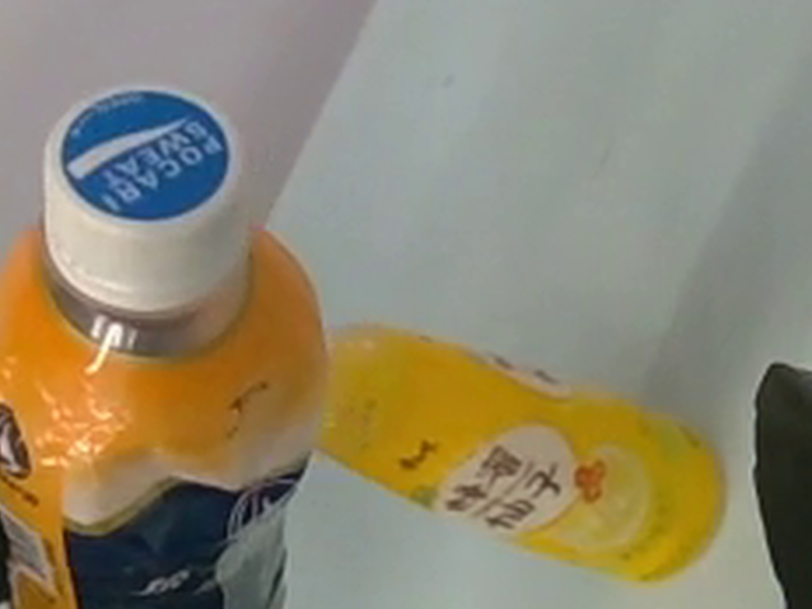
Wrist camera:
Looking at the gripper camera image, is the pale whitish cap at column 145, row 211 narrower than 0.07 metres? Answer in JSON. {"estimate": true}
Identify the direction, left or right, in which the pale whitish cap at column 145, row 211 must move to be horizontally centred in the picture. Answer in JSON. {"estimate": "right"}
